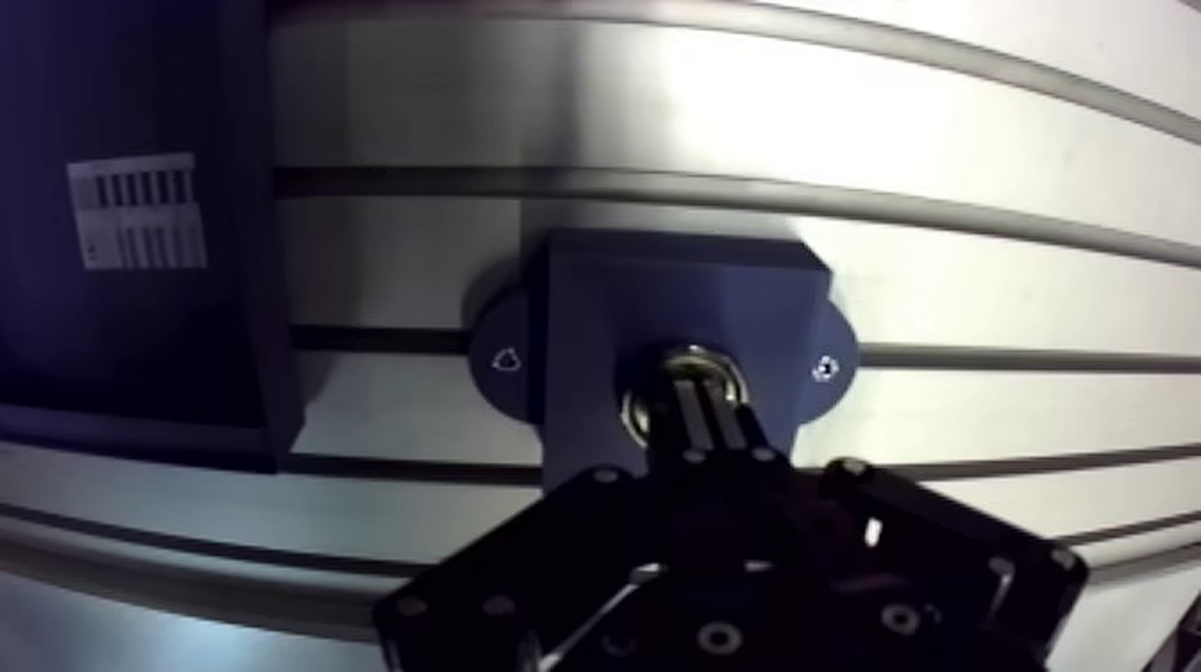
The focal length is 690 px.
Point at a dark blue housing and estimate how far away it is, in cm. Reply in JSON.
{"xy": [688, 286], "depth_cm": 17.2}
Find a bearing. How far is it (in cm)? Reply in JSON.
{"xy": [644, 397], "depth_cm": 18.1}
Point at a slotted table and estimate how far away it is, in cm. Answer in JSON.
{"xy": [1001, 215], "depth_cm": 19.3}
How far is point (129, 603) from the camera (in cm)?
24.8
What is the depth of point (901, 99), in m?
0.172
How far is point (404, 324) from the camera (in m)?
0.203
